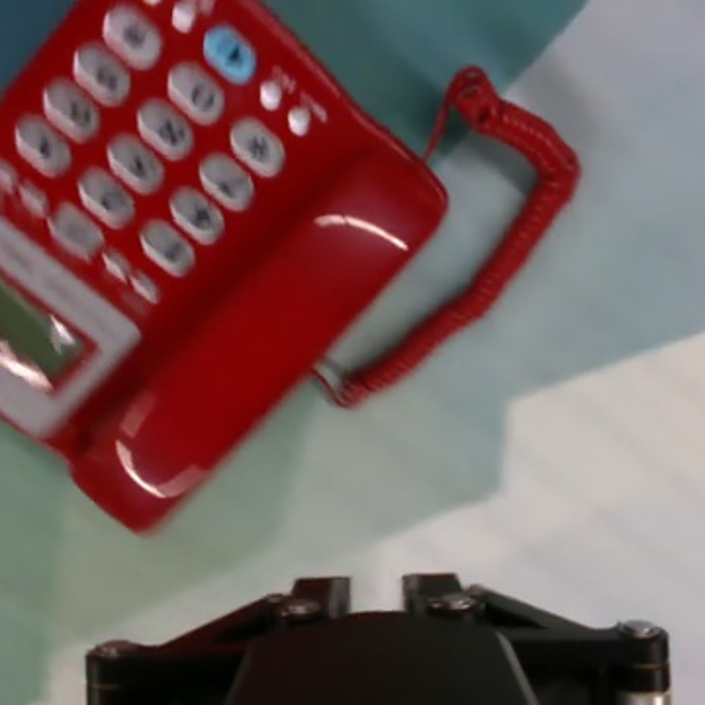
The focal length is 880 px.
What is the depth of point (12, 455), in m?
0.464
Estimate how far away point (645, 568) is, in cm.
47.7
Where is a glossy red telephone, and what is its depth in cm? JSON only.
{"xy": [177, 212], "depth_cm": 35.2}
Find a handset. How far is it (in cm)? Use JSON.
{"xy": [255, 345], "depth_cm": 37.5}
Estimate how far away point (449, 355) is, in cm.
42.2
